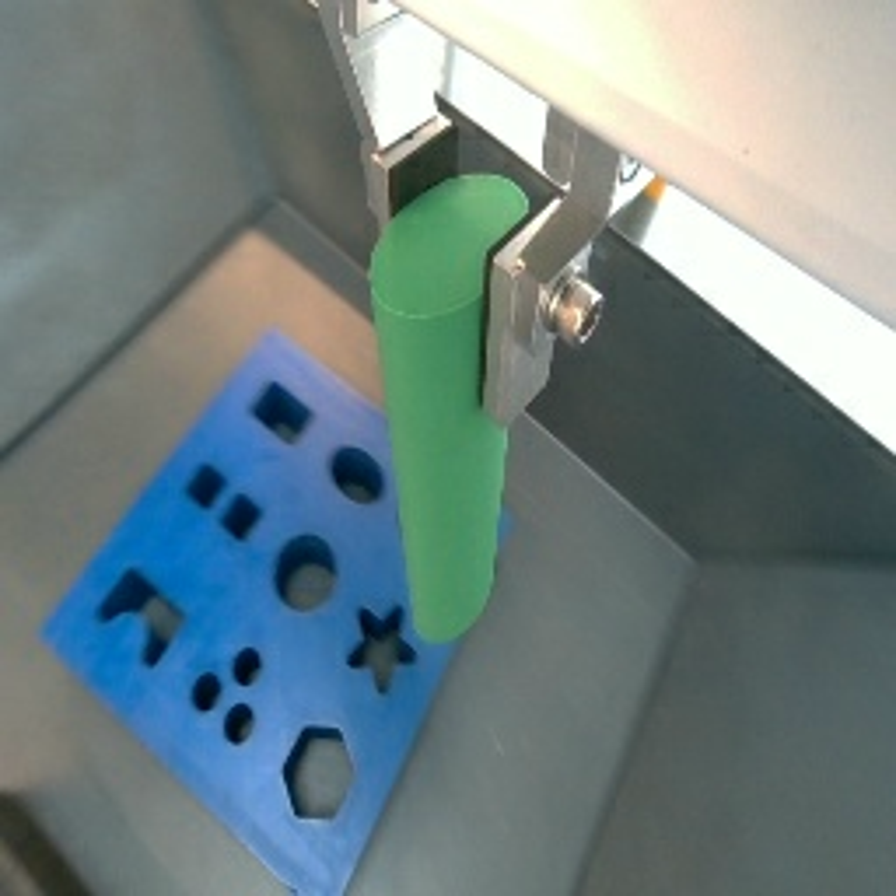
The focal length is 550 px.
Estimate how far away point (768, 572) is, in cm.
42.4
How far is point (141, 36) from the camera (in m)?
0.481
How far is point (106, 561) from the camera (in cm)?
36.6
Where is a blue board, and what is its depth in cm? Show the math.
Position in the image: (246, 617)
Opposite edges: (141, 501), (422, 715)
Size in the image = √((422 - 141)² + (715 - 501)²) = 353 px
True size ≈ 22.6 cm
Distance from the camera = focal length · true size / size in the image = 550 · 22.6 / 353 = 35.2 cm
